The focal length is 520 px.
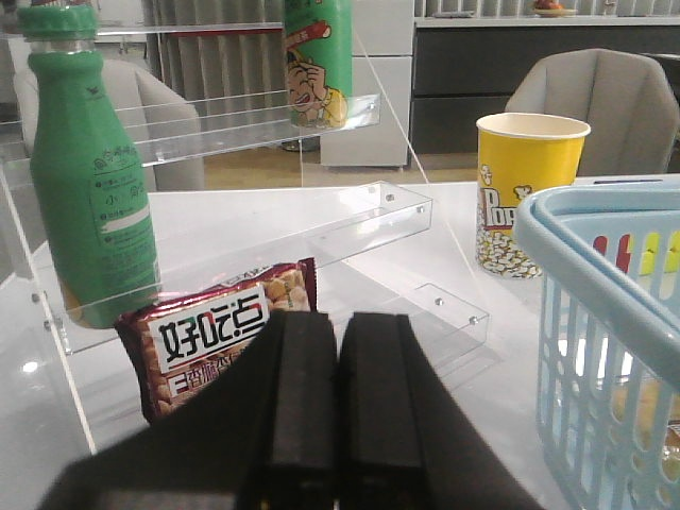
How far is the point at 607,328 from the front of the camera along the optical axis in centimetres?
23.2

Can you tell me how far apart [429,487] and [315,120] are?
0.46 m

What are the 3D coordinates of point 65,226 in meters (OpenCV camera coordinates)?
(-0.171, -0.003, 0.326)

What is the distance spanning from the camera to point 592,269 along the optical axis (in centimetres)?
25.1

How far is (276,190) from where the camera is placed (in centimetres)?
93.2

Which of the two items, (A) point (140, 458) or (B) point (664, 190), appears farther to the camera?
(B) point (664, 190)

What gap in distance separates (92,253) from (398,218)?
26.9cm

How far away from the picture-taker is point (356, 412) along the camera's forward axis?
7.8cm

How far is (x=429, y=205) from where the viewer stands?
0.53 m

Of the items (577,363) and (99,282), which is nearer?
(577,363)

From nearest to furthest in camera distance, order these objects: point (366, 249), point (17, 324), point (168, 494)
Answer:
point (168, 494) < point (366, 249) < point (17, 324)

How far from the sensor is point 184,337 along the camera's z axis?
334 millimetres

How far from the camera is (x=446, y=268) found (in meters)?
0.66

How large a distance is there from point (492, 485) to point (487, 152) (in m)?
0.55

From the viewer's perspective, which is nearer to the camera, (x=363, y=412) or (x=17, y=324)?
(x=363, y=412)

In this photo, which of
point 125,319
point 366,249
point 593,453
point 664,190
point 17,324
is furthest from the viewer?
point 17,324

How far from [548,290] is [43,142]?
1.061ft

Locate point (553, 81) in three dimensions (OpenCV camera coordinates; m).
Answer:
(0.669, -0.474, 1.654)

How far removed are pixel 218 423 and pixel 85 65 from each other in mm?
294

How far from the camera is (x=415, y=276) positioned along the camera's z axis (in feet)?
2.10

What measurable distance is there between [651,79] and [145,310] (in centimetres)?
164.0

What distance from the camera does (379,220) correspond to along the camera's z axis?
481 millimetres

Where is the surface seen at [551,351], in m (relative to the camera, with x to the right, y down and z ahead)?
(0.136, 0.077, 0.338)
